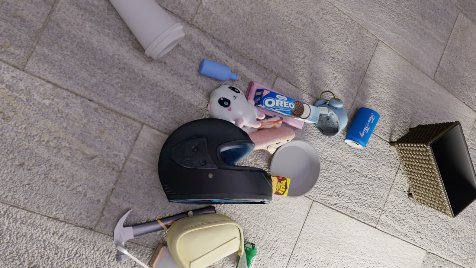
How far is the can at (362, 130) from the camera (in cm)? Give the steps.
Edge pixels: (371, 108), (352, 146)
Real size ≈ 15.7 cm
Size in pixels = sqrt((371 - 352)^2 + (146 - 108)^2) = 42 px
Focal length ≈ 340 px
Distance from the camera = focal length * real size / size in pixels = 340 * 15.7 / 42 = 127.1 cm
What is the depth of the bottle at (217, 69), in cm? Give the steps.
Edge pixels: (199, 65), (240, 79)
Real size ≈ 13.3 cm
Size in pixels = sqrt((240 - 199)^2 + (79 - 65)^2) = 43 px
Distance from the camera = focal length * real size / size in pixels = 340 * 13.3 / 43 = 105.2 cm
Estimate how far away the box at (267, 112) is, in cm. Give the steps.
Edge pixels: (245, 95), (304, 123)
Real size ≈ 21.7 cm
Size in pixels = sqrt((304 - 245)^2 + (123 - 95)^2) = 65 px
Distance from the camera = focal length * real size / size in pixels = 340 * 21.7 / 65 = 113.5 cm
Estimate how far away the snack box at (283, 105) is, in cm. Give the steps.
Edge pixels: (254, 95), (319, 116)
Real size ≈ 22.1 cm
Size in pixels = sqrt((319 - 254)^2 + (116 - 95)^2) = 68 px
Distance from the camera = focal length * real size / size in pixels = 340 * 22.1 / 68 = 110.5 cm
